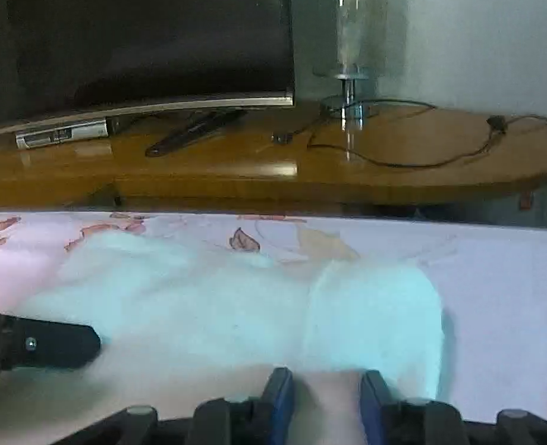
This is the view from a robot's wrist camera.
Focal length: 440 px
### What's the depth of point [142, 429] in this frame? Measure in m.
Roughly 0.080 metres from the viewpoint.

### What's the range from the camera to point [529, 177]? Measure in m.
Roughly 0.548 metres.

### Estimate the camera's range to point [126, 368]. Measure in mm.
Roughly 155 millimetres from the viewpoint.

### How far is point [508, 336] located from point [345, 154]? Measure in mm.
approx 482 millimetres

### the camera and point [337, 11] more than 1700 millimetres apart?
nope

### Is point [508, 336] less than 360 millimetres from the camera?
yep

